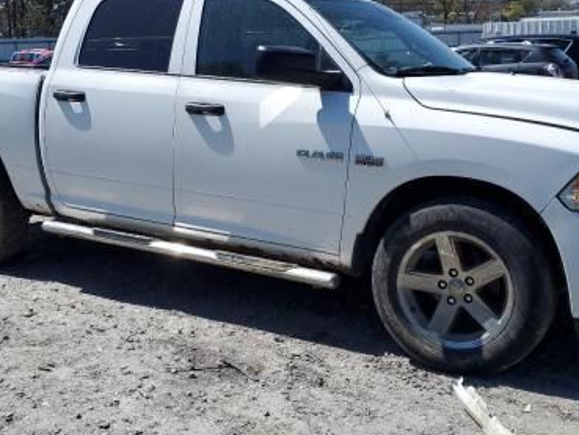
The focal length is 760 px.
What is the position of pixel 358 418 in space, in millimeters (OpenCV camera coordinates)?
(318, 922, 3529)

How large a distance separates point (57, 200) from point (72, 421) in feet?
6.86

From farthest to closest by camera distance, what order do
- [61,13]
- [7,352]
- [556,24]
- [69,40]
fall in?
[61,13] → [556,24] → [69,40] → [7,352]

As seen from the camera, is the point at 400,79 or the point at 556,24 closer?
the point at 400,79

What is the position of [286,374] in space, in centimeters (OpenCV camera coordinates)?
(-2, 82, 399)

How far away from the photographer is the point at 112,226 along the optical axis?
5056 mm

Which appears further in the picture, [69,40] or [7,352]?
[69,40]

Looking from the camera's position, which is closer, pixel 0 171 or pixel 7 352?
pixel 7 352

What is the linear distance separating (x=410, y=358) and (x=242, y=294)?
146 cm

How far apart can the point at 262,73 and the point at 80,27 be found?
5.75 ft

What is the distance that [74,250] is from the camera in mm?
6367

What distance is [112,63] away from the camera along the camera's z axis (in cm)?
493

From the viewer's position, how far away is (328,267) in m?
4.28

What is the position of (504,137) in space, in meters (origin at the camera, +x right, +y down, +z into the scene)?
(1.03, -0.38, 3.62)

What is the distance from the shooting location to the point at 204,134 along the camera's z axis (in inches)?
175

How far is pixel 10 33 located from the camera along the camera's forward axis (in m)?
57.3

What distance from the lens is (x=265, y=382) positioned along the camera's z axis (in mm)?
3901

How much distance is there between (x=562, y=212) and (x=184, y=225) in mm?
2235

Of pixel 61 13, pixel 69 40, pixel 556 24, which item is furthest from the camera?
pixel 61 13

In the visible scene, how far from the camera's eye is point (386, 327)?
161 inches

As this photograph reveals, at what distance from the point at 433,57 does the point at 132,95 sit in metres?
1.88

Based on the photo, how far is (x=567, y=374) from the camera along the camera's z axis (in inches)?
156

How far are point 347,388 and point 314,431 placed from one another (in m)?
0.46
